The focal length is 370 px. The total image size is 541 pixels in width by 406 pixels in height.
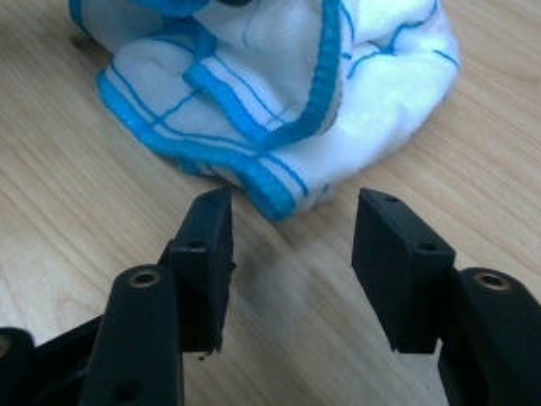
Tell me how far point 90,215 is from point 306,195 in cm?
7.3

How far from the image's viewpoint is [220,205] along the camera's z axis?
0.089 metres

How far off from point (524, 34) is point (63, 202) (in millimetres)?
244

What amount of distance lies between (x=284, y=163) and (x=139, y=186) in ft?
0.188

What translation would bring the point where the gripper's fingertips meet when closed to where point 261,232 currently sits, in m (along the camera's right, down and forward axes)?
(-0.008, 0.002, 0.014)

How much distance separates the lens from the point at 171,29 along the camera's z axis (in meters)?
0.131

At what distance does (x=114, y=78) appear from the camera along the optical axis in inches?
5.07

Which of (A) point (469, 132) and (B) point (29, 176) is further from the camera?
(A) point (469, 132)

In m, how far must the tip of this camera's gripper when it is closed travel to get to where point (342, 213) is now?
0.031

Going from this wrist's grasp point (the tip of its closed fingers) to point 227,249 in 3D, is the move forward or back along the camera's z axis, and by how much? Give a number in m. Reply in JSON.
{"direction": "back", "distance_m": 0.024}

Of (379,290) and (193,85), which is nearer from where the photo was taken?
(379,290)

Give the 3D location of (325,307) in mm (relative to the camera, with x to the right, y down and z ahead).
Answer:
(17, 33, 117)

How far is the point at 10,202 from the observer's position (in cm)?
11.9

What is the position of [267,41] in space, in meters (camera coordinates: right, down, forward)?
(-0.001, -0.047, 0.107)

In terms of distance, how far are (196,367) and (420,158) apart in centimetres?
11.6

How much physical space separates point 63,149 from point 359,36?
11.3 centimetres

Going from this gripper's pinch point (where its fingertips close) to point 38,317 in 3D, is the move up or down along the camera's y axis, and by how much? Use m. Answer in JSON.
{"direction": "down", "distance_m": 0.025}

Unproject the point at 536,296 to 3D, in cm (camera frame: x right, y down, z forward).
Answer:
(9.2, 3.2, 12.9)

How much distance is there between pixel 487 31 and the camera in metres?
0.203

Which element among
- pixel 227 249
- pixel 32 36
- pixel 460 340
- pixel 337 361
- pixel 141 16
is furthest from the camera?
pixel 32 36

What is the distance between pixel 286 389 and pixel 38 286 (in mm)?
80

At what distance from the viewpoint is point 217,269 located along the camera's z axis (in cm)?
7.6

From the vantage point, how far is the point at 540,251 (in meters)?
0.138

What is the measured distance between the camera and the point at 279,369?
106 millimetres

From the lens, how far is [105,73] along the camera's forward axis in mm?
130

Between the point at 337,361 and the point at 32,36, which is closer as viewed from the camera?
the point at 337,361

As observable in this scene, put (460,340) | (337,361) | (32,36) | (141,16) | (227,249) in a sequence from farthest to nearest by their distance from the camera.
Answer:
(32,36) > (141,16) > (337,361) > (227,249) > (460,340)
